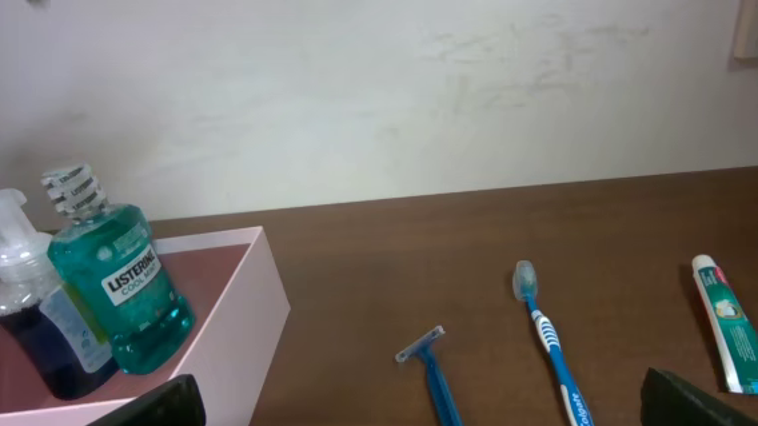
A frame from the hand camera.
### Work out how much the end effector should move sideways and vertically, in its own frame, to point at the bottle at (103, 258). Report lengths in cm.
Left by 23.3 centimetres; down by 7.7 centimetres.

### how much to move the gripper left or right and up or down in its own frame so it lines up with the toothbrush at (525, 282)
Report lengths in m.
Right by 0.101 metres; down by 0.124 metres.

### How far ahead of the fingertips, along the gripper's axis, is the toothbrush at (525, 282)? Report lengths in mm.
263 millimetres.

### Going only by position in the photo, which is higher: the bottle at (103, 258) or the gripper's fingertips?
The bottle at (103, 258).

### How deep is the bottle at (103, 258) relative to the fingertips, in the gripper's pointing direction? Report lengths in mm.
215 millimetres.

